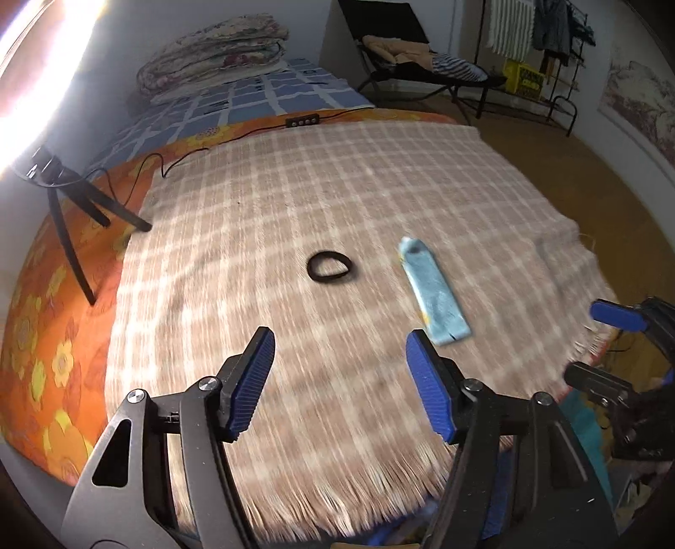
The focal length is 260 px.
How far from the camera would you say the blanket seen at column 262, row 203 is, in cm?
Answer: 30.0 centimeters
Is the spot at column 430, row 257 out past 10 centimeters from the camera?
Answer: yes
I need to know if the spot at column 409, row 192 is closer than 20 centimeters to the camera.
Answer: no
Does the spot at column 546, row 159 appear deeper in the image than the spot at column 408, row 183?
Answer: yes
How much farther than the spot at column 422, row 458 is the spot at column 284, row 209 from the camera, in cm?
Answer: 14.5 centimeters
